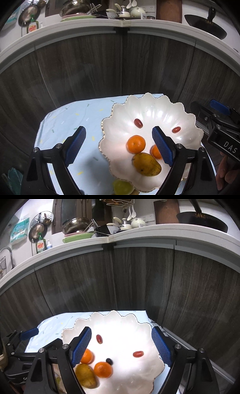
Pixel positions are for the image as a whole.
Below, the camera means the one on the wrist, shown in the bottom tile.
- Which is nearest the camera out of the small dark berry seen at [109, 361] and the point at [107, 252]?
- The small dark berry seen at [109, 361] is nearer.
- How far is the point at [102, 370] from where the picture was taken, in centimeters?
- Depth: 16.8cm.
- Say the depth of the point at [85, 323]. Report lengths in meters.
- Somewhere near 0.286m.
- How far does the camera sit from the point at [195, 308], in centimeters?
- It's about 21.7cm away.
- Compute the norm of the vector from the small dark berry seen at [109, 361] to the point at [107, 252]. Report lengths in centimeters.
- It's about 53.1cm.
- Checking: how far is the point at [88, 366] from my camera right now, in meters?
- 0.182m or so.
